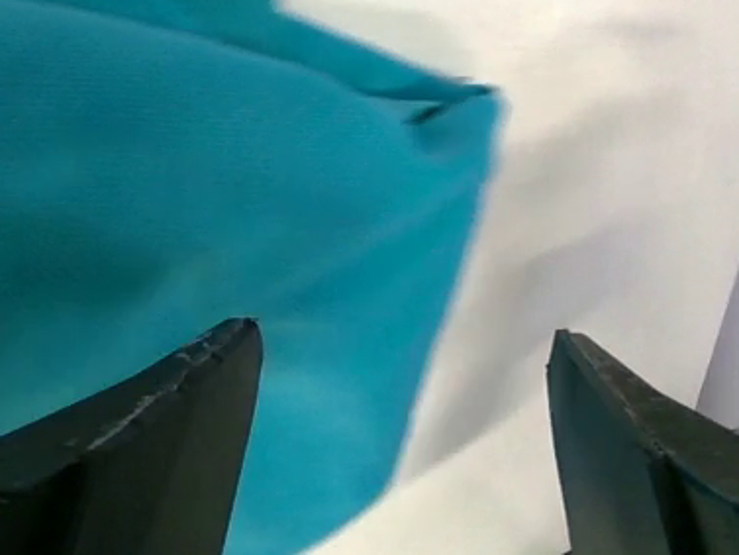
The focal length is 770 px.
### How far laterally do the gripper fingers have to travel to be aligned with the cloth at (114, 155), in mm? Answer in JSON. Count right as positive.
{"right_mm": -54}

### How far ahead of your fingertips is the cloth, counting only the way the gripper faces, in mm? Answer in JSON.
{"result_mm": 23}

